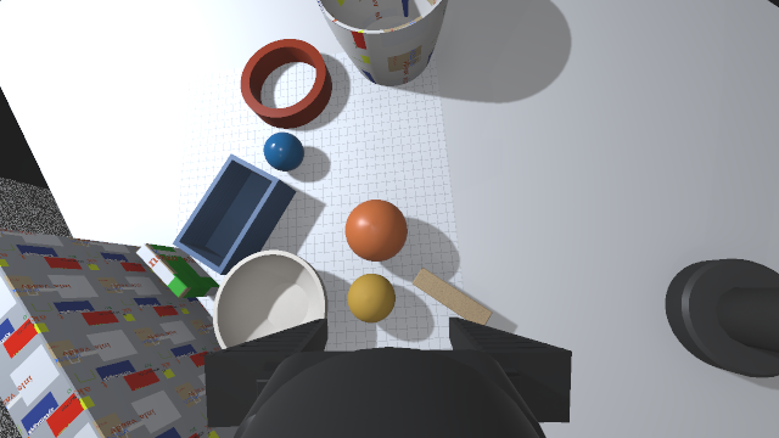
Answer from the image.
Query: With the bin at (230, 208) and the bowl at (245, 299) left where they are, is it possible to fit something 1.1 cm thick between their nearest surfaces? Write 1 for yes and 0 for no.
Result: 0
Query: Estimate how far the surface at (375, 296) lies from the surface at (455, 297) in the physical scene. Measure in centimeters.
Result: 7.1
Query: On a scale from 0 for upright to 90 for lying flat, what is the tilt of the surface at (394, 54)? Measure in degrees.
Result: 9
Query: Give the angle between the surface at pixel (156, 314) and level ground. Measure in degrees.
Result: 90
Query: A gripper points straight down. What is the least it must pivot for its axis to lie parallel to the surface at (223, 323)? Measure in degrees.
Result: 10
